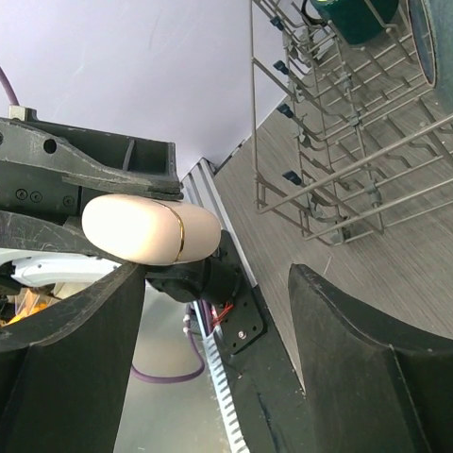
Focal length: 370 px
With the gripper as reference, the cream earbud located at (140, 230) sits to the left.
